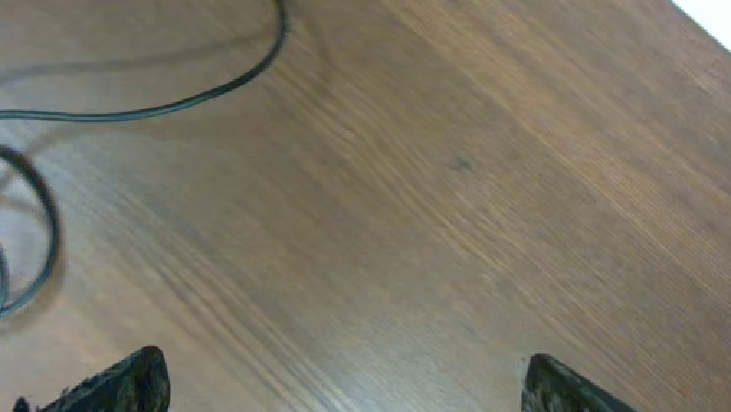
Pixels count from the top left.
### i need the depth for the point at column 576, row 239
A. 21.1cm B. 35.5cm
B.

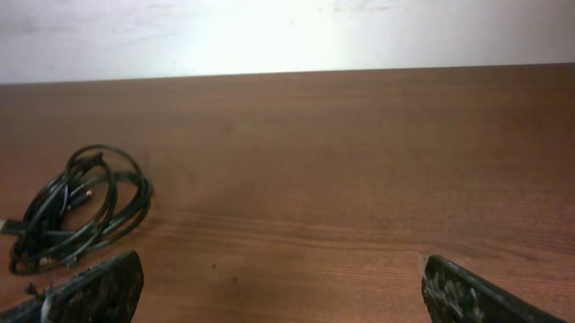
### i need the depth for the point at column 44, row 251
A. 30.1cm B. 6.7cm C. 3.1cm D. 14.2cm
A.

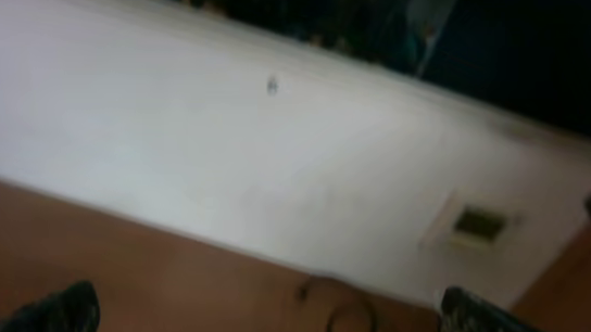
### i need the depth for the point at column 361, row 302
A. 169.6cm B. 67.8cm C. 107.2cm D. 268.2cm
B.

